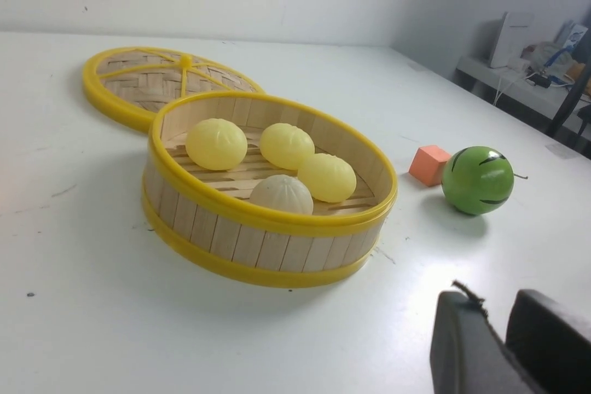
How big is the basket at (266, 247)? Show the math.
Physical span ~ 19.6 cm
Edge pixels: (147, 157), (382, 224)
Apparent span = sqrt((382 - 147)**2 + (224 - 157)**2) = 244 px
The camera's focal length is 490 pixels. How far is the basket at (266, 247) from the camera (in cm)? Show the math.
Depth = focal length * physical span / apparent span = 490 * 19.6 / 244 = 39.4 cm
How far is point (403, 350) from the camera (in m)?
0.368
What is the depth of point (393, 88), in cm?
89.4
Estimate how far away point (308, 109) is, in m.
0.528
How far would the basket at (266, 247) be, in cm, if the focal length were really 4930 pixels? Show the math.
Depth = focal length * physical span / apparent span = 4930 * 19.6 / 244 = 396.0 cm
